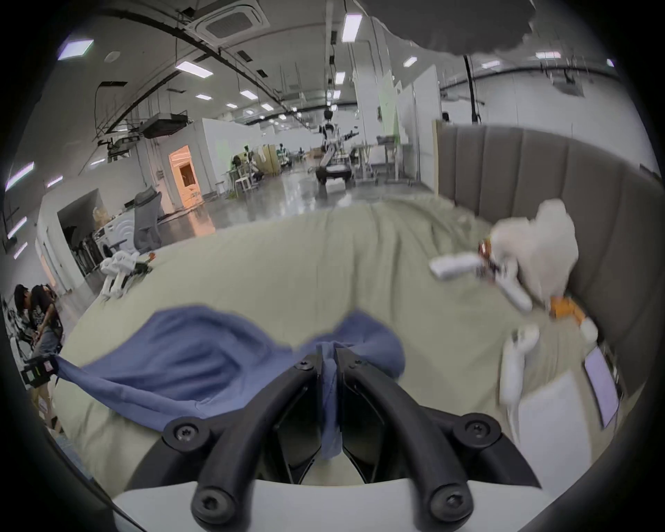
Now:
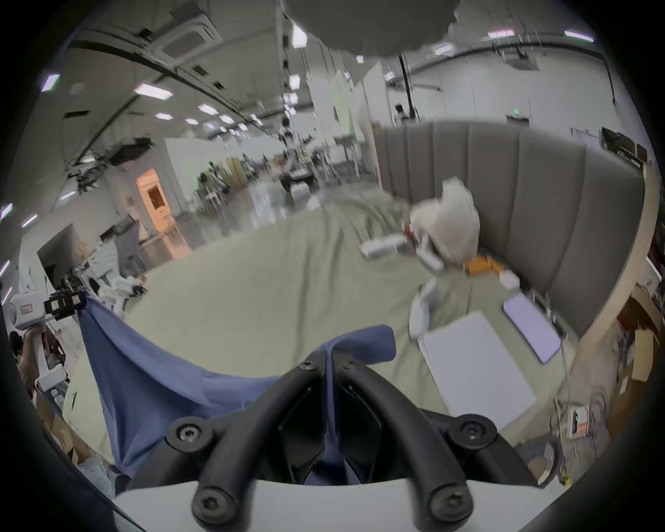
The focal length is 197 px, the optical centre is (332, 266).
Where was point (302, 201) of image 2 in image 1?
[336, 196]
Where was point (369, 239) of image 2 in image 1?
[437, 254]
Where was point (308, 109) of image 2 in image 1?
[350, 107]
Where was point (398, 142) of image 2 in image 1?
[471, 144]
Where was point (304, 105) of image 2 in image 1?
[347, 103]
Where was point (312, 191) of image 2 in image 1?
[347, 187]
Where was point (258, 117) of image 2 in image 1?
[298, 109]
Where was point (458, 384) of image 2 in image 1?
out of view
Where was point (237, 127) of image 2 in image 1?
[276, 116]
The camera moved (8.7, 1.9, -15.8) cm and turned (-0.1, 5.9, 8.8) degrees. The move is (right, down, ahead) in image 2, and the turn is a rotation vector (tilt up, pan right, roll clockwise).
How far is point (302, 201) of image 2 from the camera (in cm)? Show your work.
Match in image 1: (336, 196)
Lens distortion: small
With the camera's turn undone = (336, 196) rotated by (0.1, -5.9, -8.8) degrees = (305, 197)
Disparity in y = 197 - 201 = -4 px, too small to triangulate
Depth by eye ≈ 308.8 cm
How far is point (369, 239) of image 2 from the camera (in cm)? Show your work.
Match in image 1: (437, 254)
Lens distortion: too large to triangulate
Depth by eye ≈ 62.6 cm
